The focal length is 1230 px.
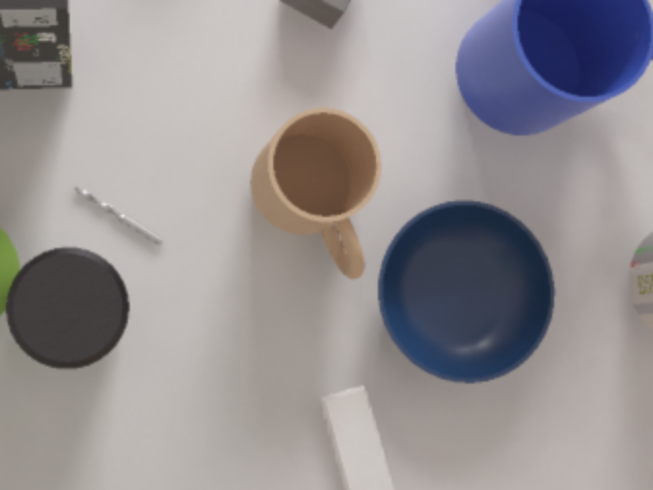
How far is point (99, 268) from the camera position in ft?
2.165

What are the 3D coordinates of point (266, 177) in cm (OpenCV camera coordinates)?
(-3.6, -4.1, 73.7)

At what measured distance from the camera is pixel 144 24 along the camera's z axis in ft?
2.623

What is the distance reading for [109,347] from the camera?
659 millimetres

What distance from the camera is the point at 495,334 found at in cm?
81.8

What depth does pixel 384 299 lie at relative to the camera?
0.791 metres

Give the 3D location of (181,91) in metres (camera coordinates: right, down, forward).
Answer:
(-0.095, -0.100, 0.800)

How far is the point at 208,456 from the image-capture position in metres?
0.783

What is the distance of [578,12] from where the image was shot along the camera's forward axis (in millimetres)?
816

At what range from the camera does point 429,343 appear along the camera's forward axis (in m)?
0.809

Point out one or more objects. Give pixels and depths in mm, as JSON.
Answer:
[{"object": "mug", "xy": [318, 181], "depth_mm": 809}]
